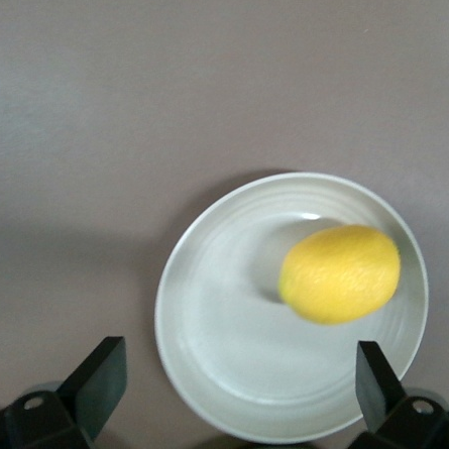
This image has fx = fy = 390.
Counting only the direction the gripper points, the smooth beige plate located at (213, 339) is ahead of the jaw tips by 0.115 m.
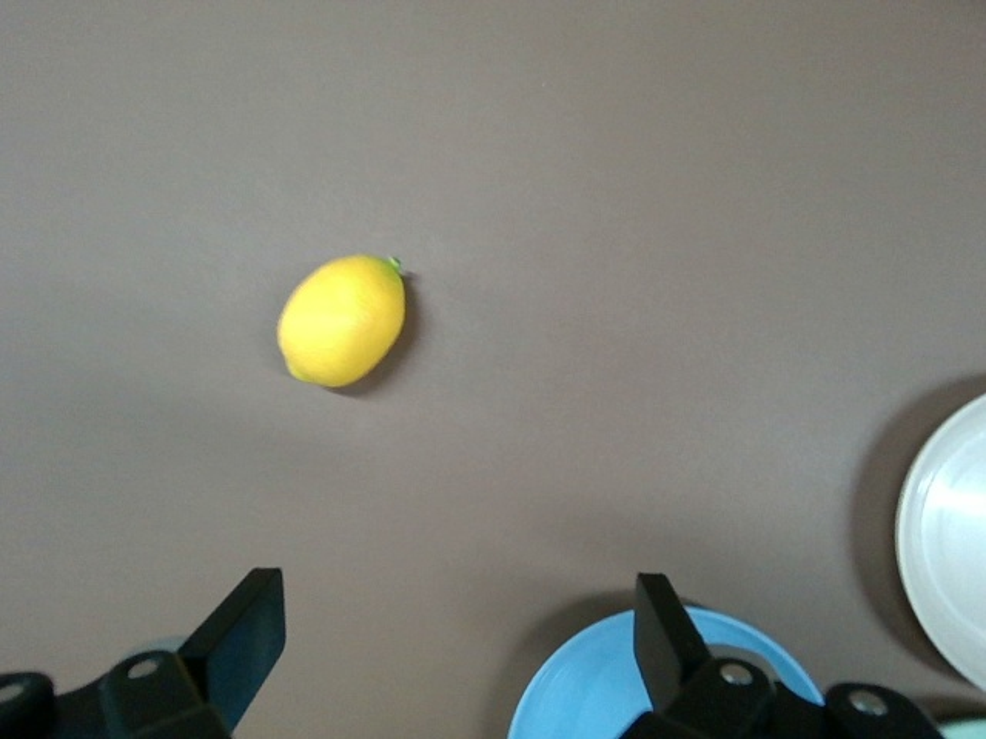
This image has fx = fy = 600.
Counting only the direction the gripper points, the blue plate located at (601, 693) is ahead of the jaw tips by 0.193 m.
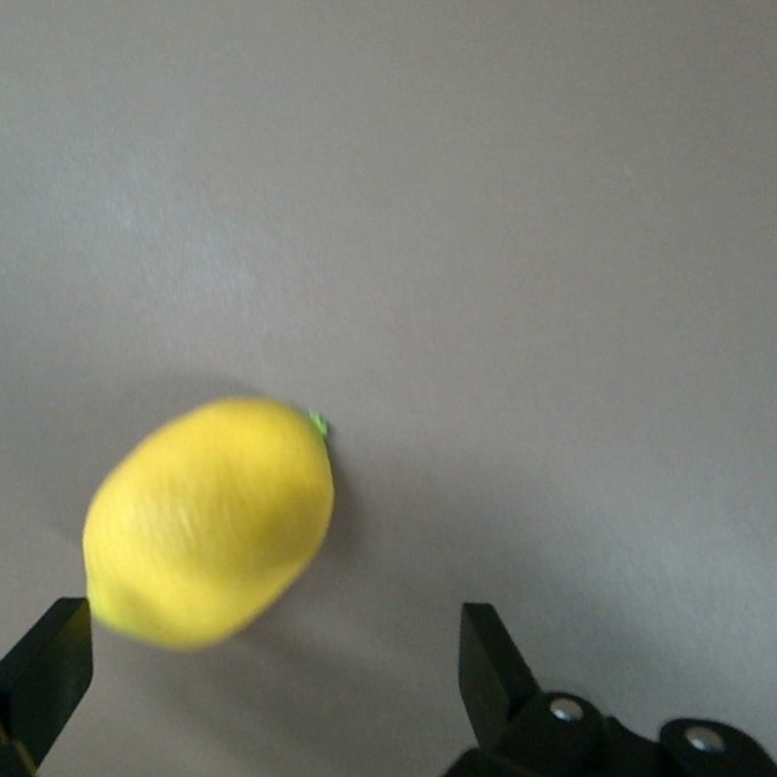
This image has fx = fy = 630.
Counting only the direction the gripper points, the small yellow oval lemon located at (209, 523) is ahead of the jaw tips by 0.017 m.
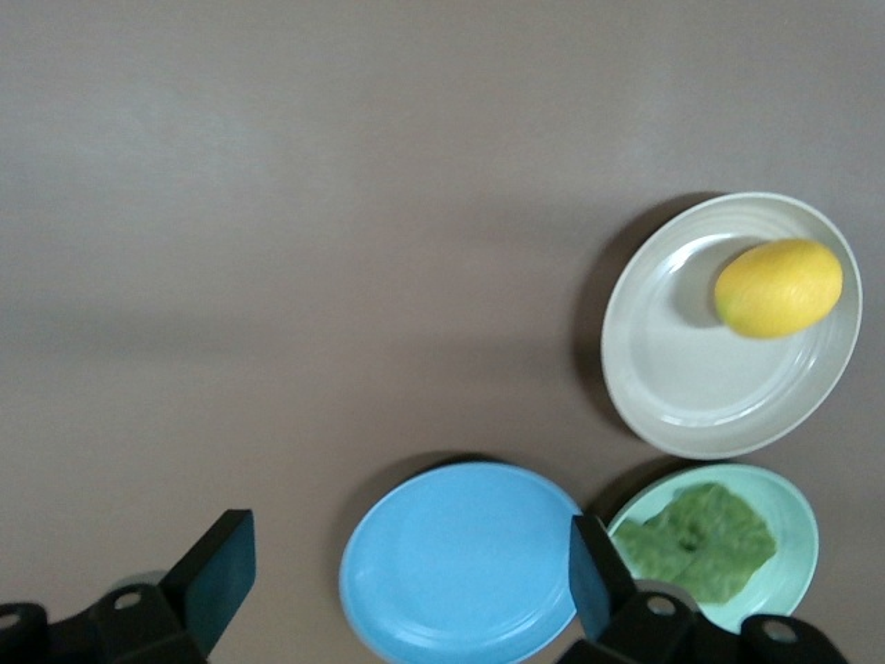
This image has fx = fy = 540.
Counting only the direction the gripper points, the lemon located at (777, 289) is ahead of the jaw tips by 0.181 m.
